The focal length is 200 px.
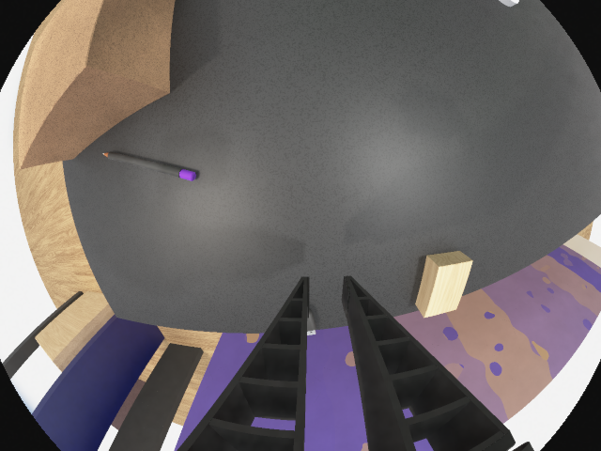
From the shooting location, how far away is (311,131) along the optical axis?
0.135m

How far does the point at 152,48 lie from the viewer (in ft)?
0.287

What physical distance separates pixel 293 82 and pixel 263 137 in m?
0.048

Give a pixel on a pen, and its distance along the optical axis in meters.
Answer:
(152,165), 0.138 meters

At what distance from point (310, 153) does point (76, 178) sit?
30.8 cm

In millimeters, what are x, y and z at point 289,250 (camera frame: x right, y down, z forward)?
(-9, 20, 165)

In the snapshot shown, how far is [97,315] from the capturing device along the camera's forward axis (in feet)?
2.623

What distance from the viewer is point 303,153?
14.1cm

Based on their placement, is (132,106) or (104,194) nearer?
(132,106)

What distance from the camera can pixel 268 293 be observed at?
0.180 meters

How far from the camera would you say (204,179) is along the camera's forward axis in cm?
14.9

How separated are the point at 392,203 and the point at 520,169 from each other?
0.604 feet

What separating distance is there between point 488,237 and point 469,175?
0.259 ft

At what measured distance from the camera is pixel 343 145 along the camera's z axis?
0.138m

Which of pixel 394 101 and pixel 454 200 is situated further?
pixel 454 200

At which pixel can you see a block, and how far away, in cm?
(442, 283), 14.5 cm

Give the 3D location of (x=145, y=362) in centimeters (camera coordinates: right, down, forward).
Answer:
(-102.9, 90.5, 85.7)

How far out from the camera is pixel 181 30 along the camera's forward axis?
0.103 meters
